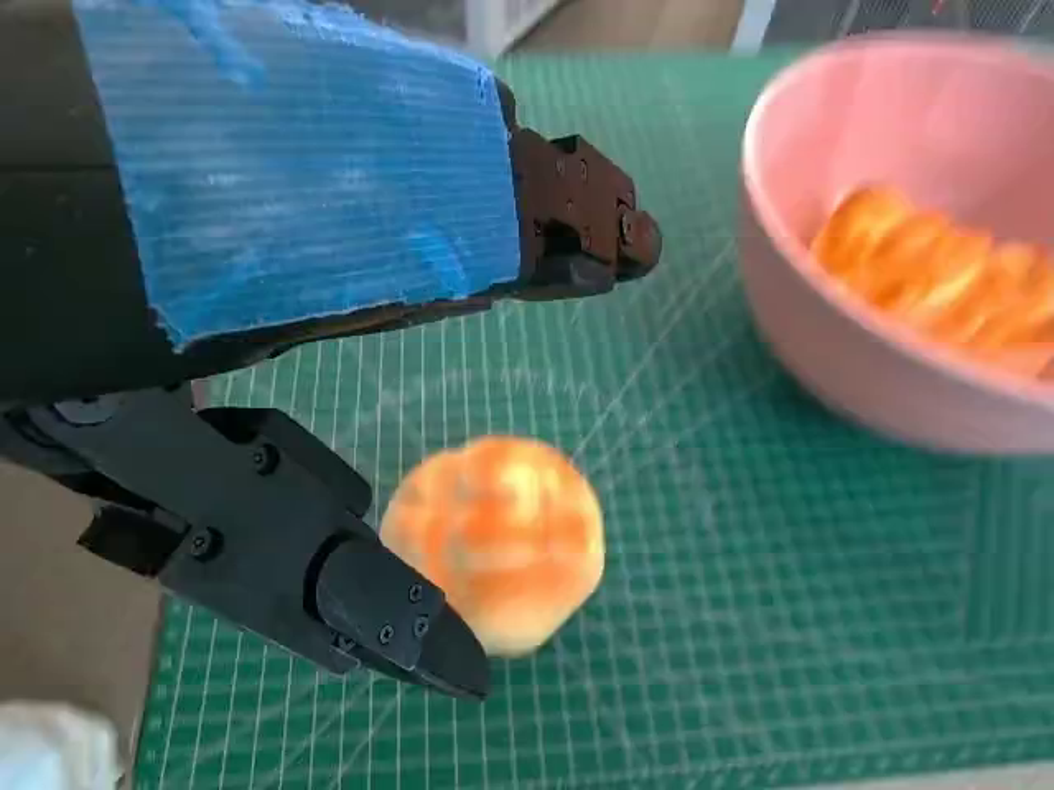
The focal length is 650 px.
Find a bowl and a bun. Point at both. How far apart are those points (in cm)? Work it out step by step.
Bowl: pixel (872, 362), depth ≈ 20.8 cm
Bun: pixel (498, 540), depth ≈ 20.8 cm
Gap across the image ≈ 13.4 cm
Depth gap = 20.8 - 20.8 = 0.0 cm
Distance = √(gap across the image² + depth gap²) = √(13.4² + 0.0²) = 13.4 cm
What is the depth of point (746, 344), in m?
0.31
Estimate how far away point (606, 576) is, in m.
0.25
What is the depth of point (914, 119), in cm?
31.4
